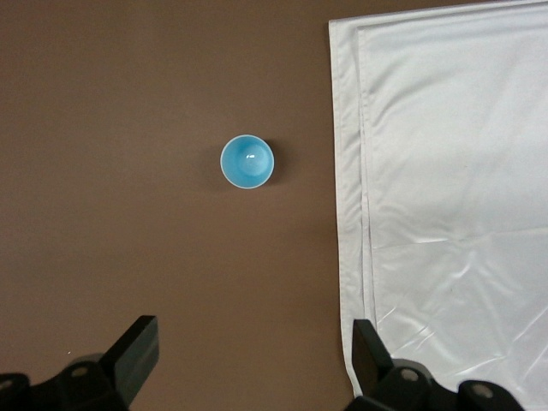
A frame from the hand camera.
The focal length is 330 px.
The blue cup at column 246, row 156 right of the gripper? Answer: No.
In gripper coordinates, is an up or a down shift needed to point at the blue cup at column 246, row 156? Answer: up
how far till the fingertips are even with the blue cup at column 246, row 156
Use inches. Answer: 15.6
